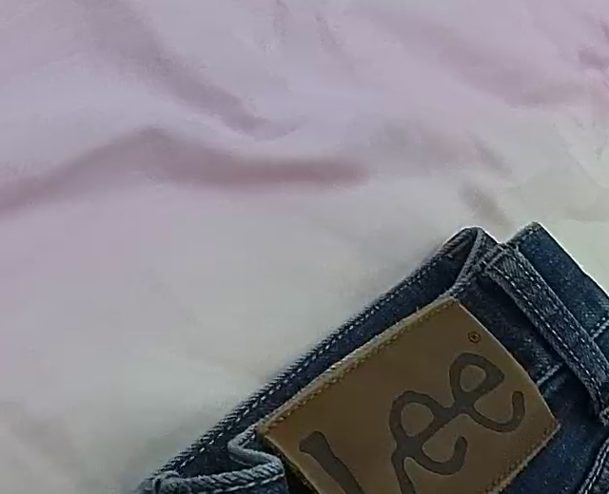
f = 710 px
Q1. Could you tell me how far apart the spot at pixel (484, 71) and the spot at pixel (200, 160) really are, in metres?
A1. 0.181

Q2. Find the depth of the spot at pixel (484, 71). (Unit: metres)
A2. 0.335

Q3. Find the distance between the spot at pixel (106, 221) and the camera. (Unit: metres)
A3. 0.188

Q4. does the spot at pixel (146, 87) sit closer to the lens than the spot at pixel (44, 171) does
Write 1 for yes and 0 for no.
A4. 0

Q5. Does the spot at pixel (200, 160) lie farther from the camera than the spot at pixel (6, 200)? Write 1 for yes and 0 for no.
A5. 1

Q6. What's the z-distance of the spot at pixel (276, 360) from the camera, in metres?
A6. 0.189

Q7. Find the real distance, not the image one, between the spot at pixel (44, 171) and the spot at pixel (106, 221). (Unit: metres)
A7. 0.022

